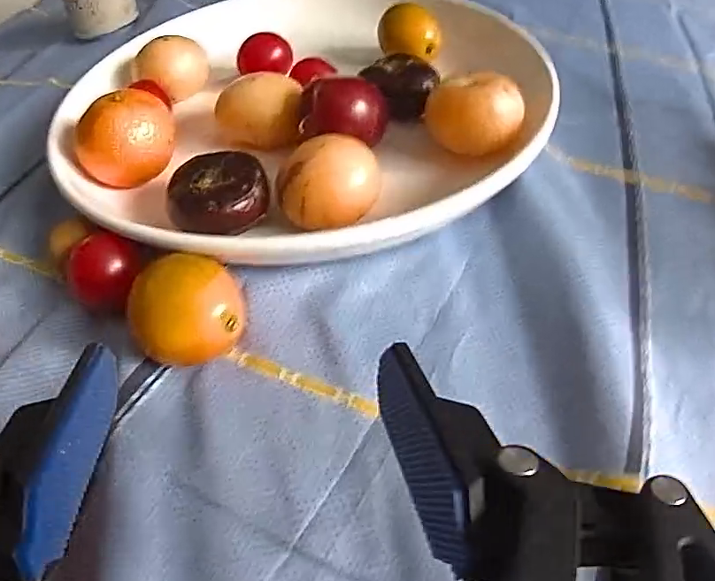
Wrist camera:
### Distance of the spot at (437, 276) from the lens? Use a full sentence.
From the viewpoint of this photo, the spot at (437, 276) is 0.206 meters away.

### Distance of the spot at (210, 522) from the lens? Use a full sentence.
From the viewpoint of this photo, the spot at (210, 522) is 0.146 meters away.

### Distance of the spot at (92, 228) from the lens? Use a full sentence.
From the viewpoint of this photo, the spot at (92, 228) is 0.199 meters away.

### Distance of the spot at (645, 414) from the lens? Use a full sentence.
From the viewpoint of this photo, the spot at (645, 414) is 0.161 meters away.

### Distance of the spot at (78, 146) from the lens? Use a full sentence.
From the viewpoint of this photo, the spot at (78, 146) is 0.214 meters away.

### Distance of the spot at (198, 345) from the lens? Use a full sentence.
From the viewpoint of this photo, the spot at (198, 345) is 0.164 meters away.

